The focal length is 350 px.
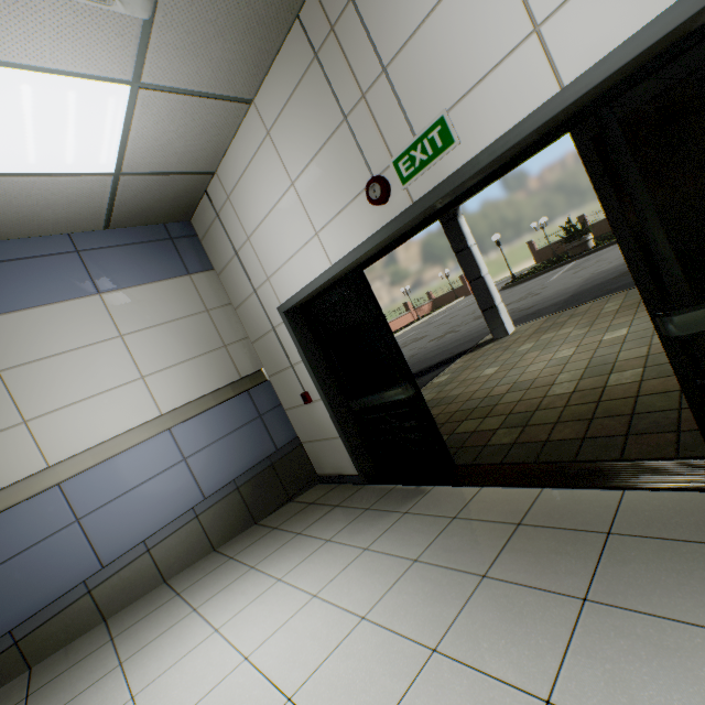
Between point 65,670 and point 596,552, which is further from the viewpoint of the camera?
point 65,670

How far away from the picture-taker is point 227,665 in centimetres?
200

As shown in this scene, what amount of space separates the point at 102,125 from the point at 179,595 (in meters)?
3.89

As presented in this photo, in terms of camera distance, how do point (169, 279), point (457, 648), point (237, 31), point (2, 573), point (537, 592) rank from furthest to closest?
point (169, 279) > point (2, 573) > point (237, 31) > point (537, 592) > point (457, 648)

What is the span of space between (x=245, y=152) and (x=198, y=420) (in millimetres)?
2907

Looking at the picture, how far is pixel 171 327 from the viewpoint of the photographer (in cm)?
414

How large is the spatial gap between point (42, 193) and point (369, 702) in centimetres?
425

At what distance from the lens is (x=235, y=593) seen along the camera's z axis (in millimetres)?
2756

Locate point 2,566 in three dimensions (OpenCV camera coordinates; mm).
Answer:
(-2825, 1731, 2848)

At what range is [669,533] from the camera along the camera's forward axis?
1756mm

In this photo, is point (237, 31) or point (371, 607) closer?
point (371, 607)

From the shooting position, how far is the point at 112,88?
8.04ft

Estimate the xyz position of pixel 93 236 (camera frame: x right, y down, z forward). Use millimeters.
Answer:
(-2858, -1280, 3883)

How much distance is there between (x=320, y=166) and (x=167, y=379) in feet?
9.15

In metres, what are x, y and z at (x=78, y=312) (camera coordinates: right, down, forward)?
(-2.81, -0.41, 3.62)

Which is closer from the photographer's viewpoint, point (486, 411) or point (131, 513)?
point (131, 513)

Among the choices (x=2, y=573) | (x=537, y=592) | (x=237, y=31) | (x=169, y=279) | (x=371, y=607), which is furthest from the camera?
(x=169, y=279)

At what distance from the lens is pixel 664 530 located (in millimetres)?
1786

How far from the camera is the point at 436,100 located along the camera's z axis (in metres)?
2.18

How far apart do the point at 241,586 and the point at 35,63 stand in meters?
3.79

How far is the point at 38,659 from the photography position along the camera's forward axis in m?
2.82

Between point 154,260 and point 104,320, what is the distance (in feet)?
3.08

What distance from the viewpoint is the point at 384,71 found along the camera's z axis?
7.59ft
